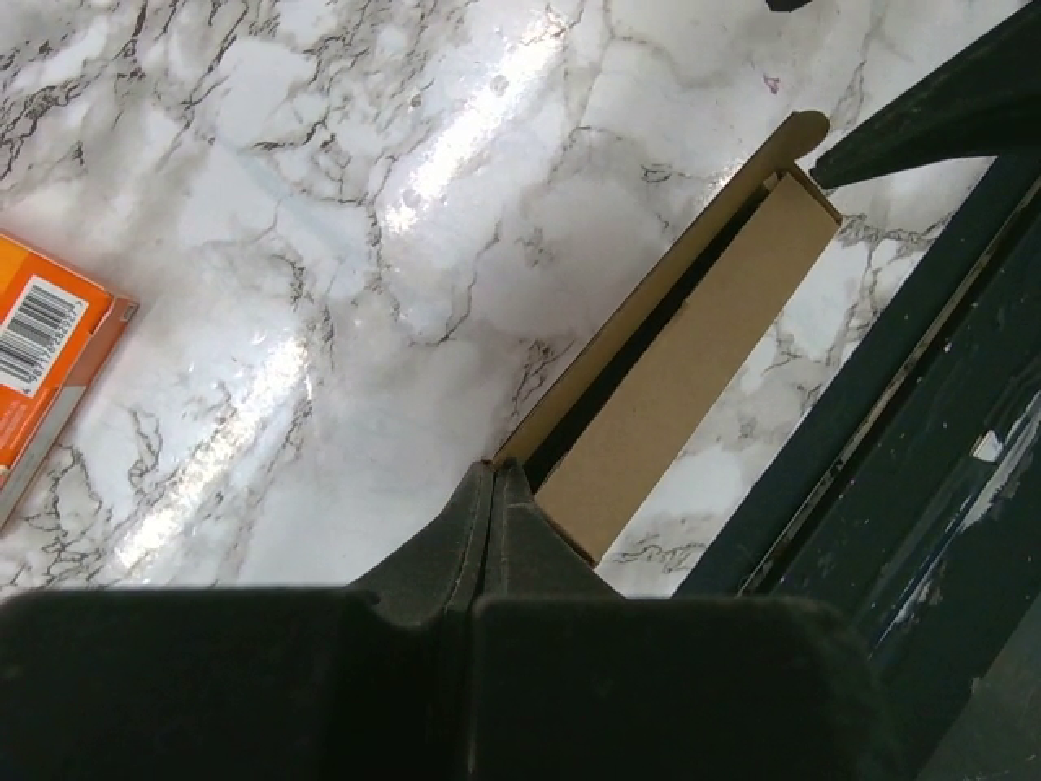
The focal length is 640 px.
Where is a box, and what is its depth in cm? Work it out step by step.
Location: (683, 365)
Edge pixels: (641, 282), (740, 365)
Size in pixels = √((740 - 641)² + (365 - 282)²) = 129 px
Real size ≈ 3.6 cm
Depth = focal length · real size / size in pixels = 640 · 3.6 / 129 = 17.9 cm
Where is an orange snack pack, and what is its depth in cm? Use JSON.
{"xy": [41, 352], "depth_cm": 20.1}
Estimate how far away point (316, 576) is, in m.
0.247
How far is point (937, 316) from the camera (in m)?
0.304
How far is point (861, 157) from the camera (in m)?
0.145
